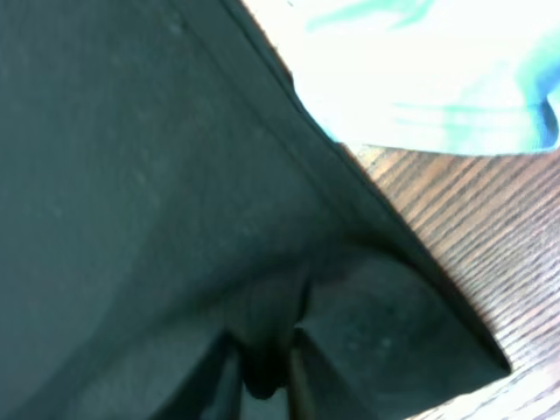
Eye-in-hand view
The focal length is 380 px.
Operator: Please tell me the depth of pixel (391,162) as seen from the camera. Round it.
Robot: 6 inches
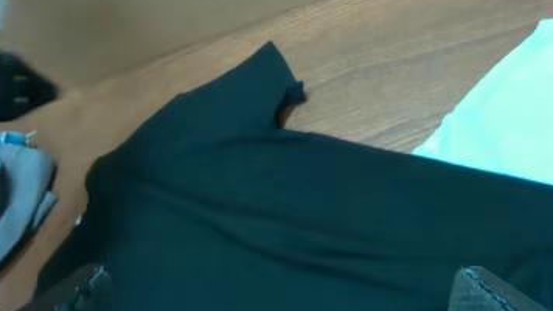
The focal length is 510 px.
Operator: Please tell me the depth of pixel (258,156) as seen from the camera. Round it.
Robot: 26 inches
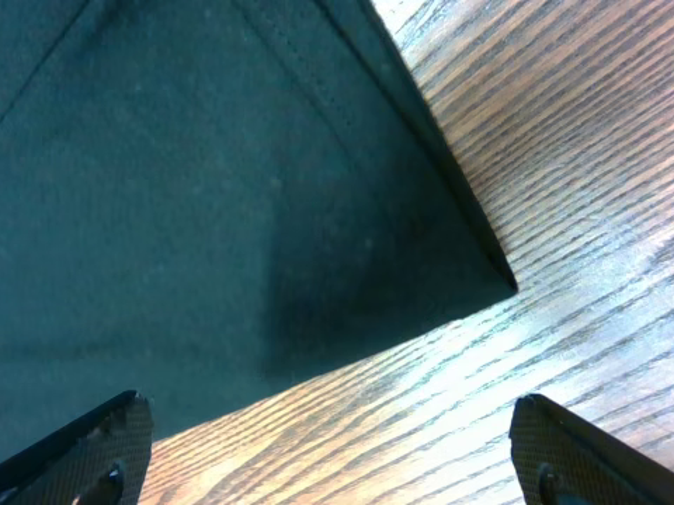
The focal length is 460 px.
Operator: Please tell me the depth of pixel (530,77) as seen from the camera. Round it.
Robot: 5 inches
